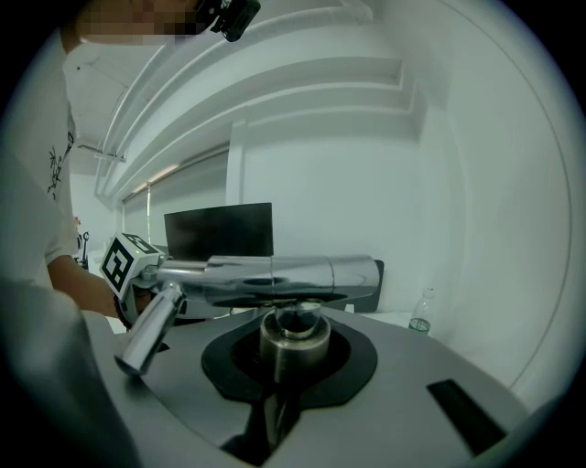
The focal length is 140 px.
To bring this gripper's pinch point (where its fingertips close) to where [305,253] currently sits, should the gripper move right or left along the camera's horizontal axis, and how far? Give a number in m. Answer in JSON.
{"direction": "right", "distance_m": 0.058}

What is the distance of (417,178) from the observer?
456mm

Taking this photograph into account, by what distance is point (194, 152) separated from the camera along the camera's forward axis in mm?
904

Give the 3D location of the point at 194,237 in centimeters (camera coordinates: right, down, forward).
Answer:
(-41.4, 1.5, 50.5)

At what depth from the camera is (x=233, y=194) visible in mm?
676

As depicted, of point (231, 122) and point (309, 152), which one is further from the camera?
point (231, 122)

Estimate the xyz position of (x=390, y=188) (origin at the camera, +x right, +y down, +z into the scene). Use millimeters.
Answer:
(403, -188, 495)

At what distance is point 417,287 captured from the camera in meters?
0.476

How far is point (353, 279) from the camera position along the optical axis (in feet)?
0.240

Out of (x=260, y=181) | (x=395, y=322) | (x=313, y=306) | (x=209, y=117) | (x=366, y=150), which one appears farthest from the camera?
(x=209, y=117)

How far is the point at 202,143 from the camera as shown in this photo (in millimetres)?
811

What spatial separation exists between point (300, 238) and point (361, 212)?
0.919 ft

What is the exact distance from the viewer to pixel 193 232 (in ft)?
1.651

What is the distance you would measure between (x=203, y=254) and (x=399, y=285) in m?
0.846

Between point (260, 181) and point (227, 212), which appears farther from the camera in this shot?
point (260, 181)

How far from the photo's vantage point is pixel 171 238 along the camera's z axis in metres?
0.548

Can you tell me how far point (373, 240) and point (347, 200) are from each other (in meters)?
0.199

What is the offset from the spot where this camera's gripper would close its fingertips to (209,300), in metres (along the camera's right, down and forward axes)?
(-0.043, -0.014, -0.037)

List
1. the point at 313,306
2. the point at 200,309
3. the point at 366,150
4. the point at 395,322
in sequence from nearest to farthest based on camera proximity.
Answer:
the point at 313,306, the point at 200,309, the point at 395,322, the point at 366,150

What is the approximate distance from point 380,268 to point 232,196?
766 mm

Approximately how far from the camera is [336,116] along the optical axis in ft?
1.726

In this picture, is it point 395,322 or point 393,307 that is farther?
point 393,307

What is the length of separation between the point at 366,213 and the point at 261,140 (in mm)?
628

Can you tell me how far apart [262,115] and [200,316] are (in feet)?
2.968

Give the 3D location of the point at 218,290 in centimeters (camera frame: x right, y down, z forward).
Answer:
(-4.2, 3.1, 6.8)

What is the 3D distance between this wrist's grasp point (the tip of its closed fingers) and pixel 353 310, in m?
0.551

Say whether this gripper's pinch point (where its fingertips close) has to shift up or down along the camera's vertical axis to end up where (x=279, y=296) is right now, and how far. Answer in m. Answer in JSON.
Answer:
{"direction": "up", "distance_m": 0.020}
